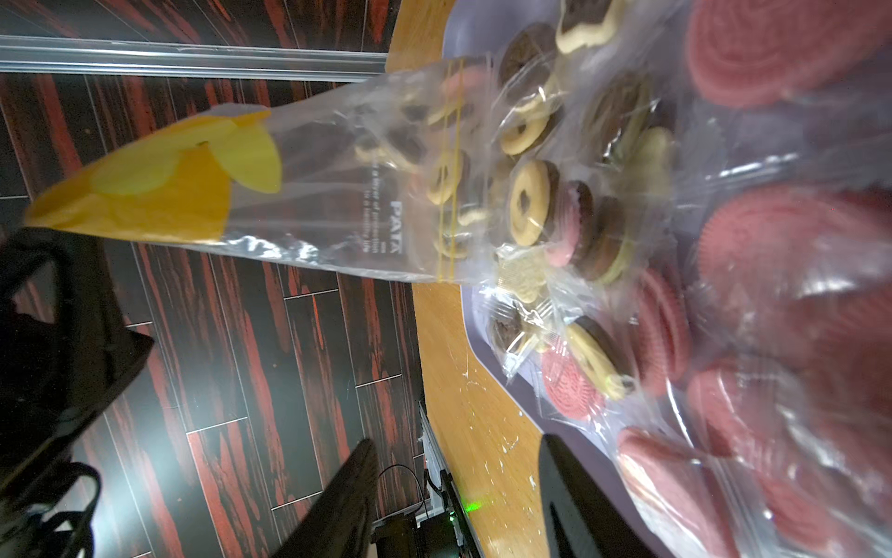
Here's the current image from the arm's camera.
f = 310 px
How do I reposition the tool tip sideways and up or down so it's aimed at the ziploc bag at [342, 215], in inches? A rough figure will do. Return JSON. Count right and up as positive. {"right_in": -2, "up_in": 2}
How far in front of the end effector tip, along its axis, is the ziploc bag at [342, 215], in inches? A rough figure will do. Return JSON. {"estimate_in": 3}
